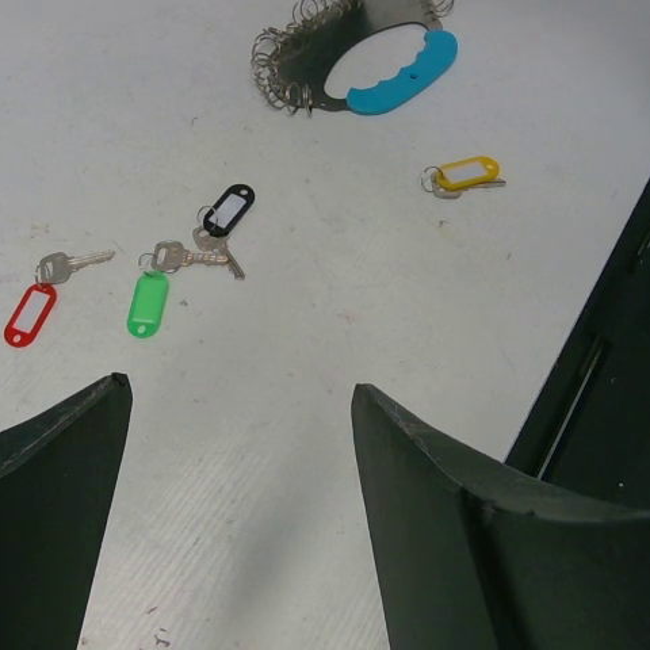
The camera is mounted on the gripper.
Someone sees this photo reflected in a mirror. Which half, left or right, should they look at to find the blue segment?
a. right
b. left
b

For someone being photographed and looking back at this camera, is the blue segment on their right or left?
a. left
b. right
a

